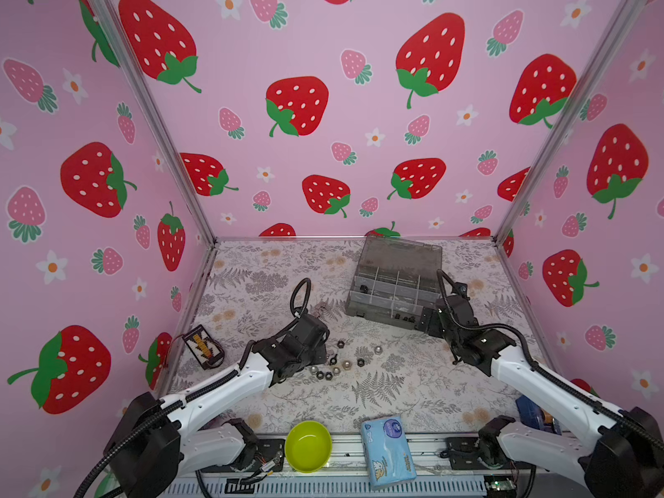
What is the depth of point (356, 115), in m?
0.90
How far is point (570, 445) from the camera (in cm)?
51.4
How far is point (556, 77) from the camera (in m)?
0.82
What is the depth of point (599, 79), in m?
0.79
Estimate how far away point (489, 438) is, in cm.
66.3
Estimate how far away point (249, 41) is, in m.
0.76
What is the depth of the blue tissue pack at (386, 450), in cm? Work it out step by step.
True size ≈ 10.6 cm
Edge pixels: (364, 456), (408, 445)
Size in pixels = sqrt((408 - 364)^2 + (456 - 445)^2) = 45 px
Focal length ≈ 300 px
Depth = focal length * true size / size in pixels = 300 * 10.6 / 45 = 70.7 cm
